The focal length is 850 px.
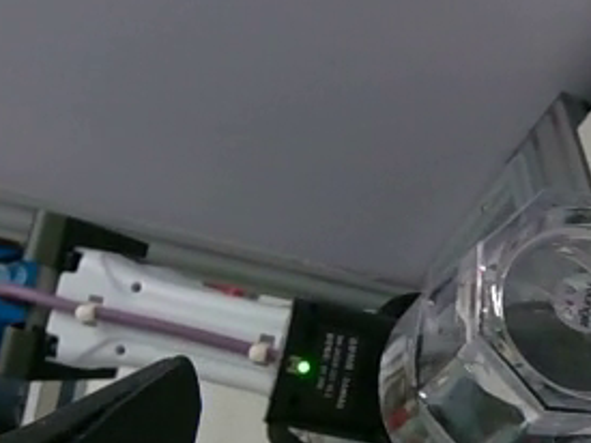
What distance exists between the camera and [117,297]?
1.558 feet

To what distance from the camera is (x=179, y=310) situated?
467 millimetres

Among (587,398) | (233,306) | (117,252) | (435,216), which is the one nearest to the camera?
(587,398)

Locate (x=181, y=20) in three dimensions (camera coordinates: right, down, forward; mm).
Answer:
(-85, -155, 693)

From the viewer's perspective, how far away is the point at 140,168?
2.644ft

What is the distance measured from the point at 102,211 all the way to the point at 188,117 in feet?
0.48

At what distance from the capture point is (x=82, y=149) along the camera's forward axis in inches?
31.18

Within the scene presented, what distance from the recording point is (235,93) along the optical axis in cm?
74.4

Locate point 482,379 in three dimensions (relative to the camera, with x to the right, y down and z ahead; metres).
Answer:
(0.035, 0.030, 0.156)

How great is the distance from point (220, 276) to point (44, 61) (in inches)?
10.04

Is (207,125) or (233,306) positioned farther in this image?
(207,125)

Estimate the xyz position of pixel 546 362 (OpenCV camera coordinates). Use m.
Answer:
(0.045, 0.025, 0.147)

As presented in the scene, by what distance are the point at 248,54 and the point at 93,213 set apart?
23.8cm

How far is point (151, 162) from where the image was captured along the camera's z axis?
801 mm

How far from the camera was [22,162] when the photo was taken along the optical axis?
2.637 feet

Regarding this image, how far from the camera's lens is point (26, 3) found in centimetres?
68.7

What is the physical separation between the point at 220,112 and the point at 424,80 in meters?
0.18

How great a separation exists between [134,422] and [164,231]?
74.3cm

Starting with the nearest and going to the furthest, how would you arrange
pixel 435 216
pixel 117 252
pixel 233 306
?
pixel 233 306
pixel 117 252
pixel 435 216

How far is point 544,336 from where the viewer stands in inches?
5.87

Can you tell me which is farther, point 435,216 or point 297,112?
point 435,216

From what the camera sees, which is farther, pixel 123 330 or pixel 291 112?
pixel 291 112

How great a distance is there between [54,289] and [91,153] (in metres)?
0.32
